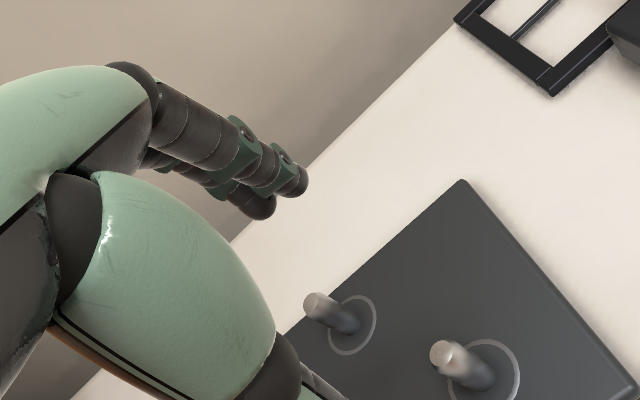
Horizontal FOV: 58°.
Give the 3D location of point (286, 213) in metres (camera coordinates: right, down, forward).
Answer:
(-0.028, 0.011, 0.483)

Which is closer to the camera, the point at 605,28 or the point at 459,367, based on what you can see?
the point at 459,367

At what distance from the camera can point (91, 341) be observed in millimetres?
76

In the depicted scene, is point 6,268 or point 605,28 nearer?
point 6,268

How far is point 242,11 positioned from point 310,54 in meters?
0.08

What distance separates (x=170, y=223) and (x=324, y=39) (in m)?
0.50

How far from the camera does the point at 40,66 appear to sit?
0.49 metres

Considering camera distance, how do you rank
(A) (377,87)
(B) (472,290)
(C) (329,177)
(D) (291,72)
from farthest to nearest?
(A) (377,87) → (D) (291,72) → (C) (329,177) → (B) (472,290)

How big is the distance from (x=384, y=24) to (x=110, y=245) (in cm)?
52.3

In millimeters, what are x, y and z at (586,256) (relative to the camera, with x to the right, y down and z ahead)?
(133, 28, 288)

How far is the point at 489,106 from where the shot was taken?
1.258 feet

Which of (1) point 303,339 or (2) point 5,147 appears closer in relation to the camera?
(2) point 5,147

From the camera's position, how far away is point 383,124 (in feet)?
1.48

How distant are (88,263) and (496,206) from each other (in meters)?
0.30

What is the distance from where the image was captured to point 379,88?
0.60 meters

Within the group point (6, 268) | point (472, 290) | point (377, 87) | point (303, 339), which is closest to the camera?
point (6, 268)

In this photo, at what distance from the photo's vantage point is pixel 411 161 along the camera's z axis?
409mm

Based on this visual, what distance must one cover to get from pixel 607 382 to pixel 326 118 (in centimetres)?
41.0

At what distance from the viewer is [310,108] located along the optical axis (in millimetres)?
590

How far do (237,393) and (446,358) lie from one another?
7.43 inches

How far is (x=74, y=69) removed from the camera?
0.10m

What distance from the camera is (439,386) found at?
29.7cm

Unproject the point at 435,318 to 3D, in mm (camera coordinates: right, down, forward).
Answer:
(64, 65, 319)
